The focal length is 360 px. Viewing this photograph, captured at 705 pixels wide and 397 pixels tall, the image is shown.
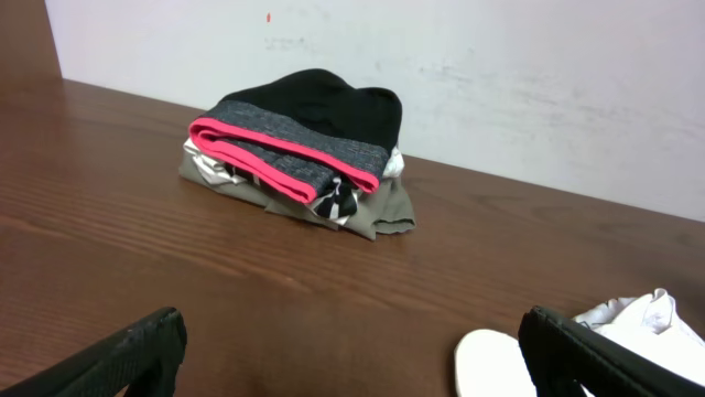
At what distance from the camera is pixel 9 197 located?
33.8 cm

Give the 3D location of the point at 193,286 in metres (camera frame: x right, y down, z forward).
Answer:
(-0.135, 0.072, 0.297)

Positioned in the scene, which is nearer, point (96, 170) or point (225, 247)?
point (225, 247)

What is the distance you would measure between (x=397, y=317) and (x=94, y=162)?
0.385 meters

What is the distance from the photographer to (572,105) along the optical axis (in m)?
0.547

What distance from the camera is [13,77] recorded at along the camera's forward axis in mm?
535

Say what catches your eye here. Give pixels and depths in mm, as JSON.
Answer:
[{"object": "pale painted wall", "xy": [496, 77], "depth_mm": 534}]

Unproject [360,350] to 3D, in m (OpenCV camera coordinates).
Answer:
(0.004, 0.118, 0.278)

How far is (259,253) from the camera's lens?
0.345 m

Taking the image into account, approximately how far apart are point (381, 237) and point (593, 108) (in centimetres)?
41.1

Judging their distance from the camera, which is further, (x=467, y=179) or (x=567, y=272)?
(x=467, y=179)

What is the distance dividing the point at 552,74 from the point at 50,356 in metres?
0.639

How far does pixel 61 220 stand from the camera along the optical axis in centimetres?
32.8

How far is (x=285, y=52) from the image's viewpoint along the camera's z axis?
538 mm

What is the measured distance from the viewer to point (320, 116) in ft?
1.217

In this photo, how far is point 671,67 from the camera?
51.2 cm

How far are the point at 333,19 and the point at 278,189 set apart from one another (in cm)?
30.2

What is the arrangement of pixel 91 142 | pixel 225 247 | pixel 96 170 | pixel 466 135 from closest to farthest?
pixel 225 247 → pixel 96 170 → pixel 91 142 → pixel 466 135
